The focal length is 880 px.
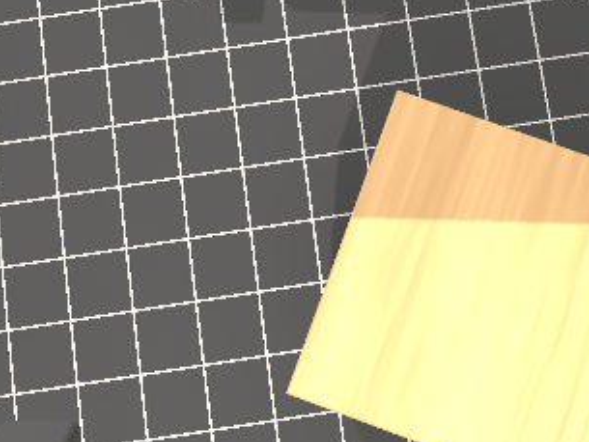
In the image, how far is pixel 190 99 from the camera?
190mm

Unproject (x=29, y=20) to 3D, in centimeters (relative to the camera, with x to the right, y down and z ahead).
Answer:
(-5.6, -4.3, 19.7)

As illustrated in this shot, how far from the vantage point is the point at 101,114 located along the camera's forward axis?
0.19 metres

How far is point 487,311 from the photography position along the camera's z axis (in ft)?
0.43

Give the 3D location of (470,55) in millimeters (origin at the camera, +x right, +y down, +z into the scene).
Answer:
(37, -35, 182)

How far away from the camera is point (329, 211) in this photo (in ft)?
0.60

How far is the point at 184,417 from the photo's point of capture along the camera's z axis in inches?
7.27

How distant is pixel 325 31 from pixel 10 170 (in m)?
0.07

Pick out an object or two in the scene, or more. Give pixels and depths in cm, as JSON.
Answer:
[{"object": "cube", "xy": [497, 298], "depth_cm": 13.0}]

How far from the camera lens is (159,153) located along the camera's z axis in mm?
190

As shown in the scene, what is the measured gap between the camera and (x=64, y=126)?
0.19 m

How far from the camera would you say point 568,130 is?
7.00 inches
